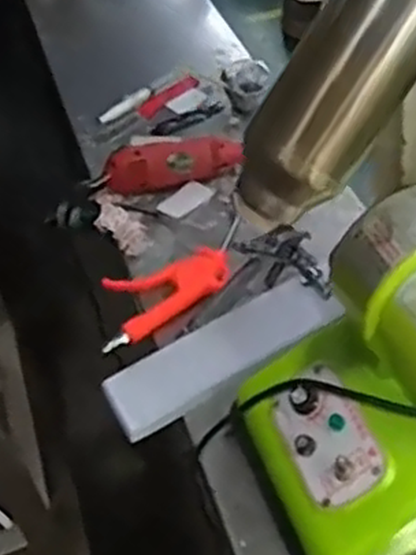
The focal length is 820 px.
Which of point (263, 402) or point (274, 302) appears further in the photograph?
point (274, 302)

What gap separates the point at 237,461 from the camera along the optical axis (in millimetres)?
707

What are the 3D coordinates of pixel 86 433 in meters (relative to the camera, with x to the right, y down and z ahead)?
(-0.233, 0.299, 1.645)

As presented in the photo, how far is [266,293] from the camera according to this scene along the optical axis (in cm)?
79.8

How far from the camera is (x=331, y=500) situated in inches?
23.92

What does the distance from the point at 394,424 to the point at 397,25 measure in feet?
1.046

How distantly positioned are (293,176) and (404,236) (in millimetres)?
164

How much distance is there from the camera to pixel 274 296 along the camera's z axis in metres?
0.795

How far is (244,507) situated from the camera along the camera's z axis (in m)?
0.687

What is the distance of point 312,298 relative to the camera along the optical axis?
0.785 meters

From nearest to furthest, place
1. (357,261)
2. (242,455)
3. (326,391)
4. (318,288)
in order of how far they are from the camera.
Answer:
1. (357,261)
2. (326,391)
3. (242,455)
4. (318,288)

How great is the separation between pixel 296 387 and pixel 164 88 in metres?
0.560

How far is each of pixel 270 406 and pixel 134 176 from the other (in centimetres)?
35.2

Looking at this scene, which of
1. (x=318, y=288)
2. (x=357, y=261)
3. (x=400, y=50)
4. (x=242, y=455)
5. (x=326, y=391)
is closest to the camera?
(x=400, y=50)

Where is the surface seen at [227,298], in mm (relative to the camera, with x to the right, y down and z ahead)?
(19, 19, 784)

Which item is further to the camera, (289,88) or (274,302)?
(274,302)

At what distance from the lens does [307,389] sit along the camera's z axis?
25.32 inches

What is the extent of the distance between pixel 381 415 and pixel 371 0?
330mm

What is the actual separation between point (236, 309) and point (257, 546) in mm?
218

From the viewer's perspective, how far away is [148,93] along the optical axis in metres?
1.064

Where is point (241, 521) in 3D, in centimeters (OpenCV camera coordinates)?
(2.8, 19.4, 68.3)

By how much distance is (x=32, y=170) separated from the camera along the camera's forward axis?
1.663 meters

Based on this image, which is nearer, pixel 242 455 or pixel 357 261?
pixel 357 261
